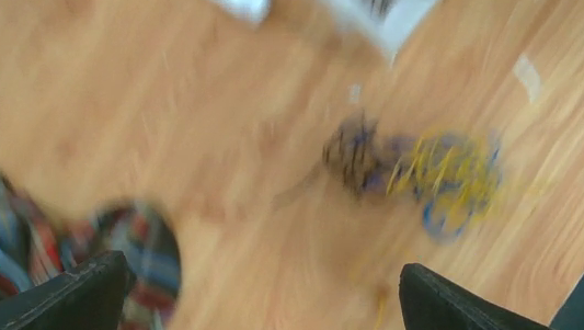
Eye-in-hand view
- point-to-point distance the surface at <270, 52>–the surface at <292, 322>: 25 centimeters
- camera-to-surface at <122, 121> distance: 47 centimeters
- the surface at <122, 121> to the surface at <583, 281> straight line: 43 centimeters
- the surface at <583, 281> depth value: 36 centimeters
